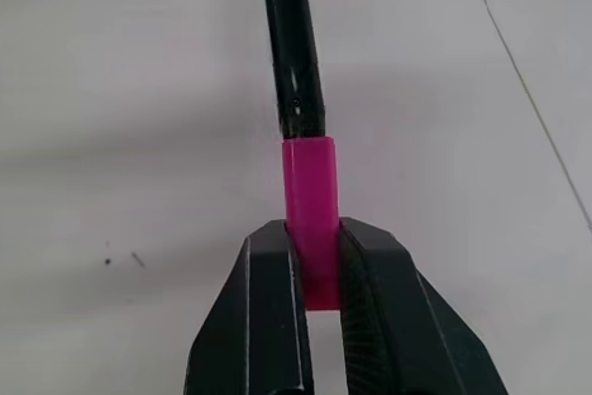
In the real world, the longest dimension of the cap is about 3.1 cm.
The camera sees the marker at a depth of 9.4 cm.
